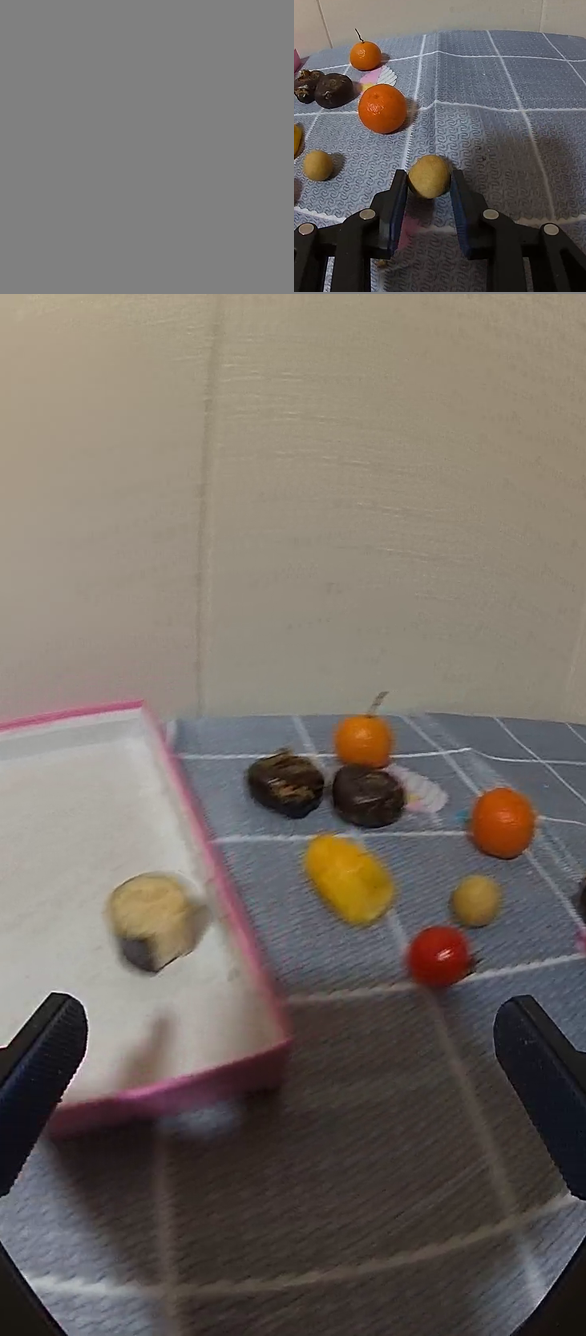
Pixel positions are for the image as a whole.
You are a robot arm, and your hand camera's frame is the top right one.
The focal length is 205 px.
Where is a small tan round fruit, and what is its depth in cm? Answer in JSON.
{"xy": [429, 180], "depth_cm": 10.8}
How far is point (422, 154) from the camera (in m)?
0.148
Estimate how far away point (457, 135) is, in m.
0.158
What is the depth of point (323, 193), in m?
0.130
